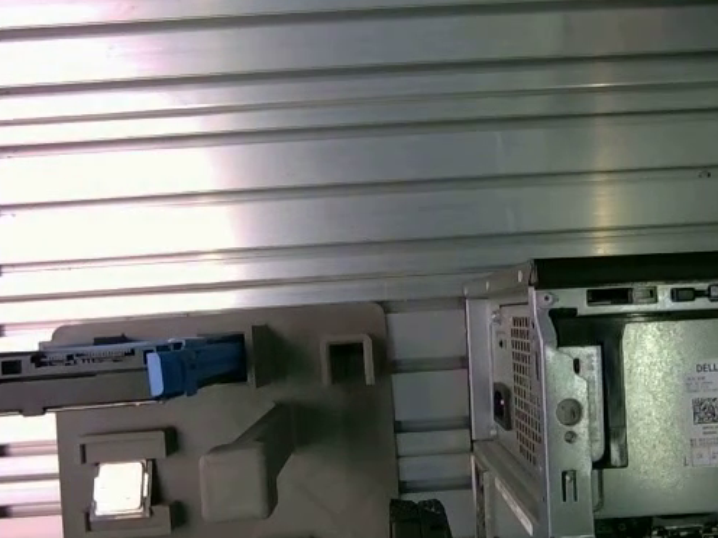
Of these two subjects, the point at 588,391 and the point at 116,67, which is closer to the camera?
the point at 588,391

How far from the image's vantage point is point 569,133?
0.385 metres

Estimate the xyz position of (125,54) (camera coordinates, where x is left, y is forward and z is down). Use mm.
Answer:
(157, 398, -144)

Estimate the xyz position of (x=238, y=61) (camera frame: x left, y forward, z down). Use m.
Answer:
(0.081, 0.395, -0.139)

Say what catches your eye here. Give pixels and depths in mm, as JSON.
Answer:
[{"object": "disk", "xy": [81, 369], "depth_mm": 226}]

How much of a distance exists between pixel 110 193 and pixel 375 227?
0.584 ft

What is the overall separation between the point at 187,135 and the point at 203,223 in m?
0.061

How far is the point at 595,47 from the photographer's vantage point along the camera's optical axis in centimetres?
38.9

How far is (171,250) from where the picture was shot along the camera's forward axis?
1.265ft

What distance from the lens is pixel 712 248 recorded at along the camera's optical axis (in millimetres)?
376

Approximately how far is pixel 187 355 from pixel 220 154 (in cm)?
18.6

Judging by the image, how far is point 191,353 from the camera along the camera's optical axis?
248mm

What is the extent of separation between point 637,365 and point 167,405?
0.282m

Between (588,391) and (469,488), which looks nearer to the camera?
(588,391)

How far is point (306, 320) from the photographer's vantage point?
1.227ft

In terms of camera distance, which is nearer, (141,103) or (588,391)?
(588,391)

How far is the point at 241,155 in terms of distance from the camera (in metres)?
0.390

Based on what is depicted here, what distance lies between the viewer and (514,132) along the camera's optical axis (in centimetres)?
38.6
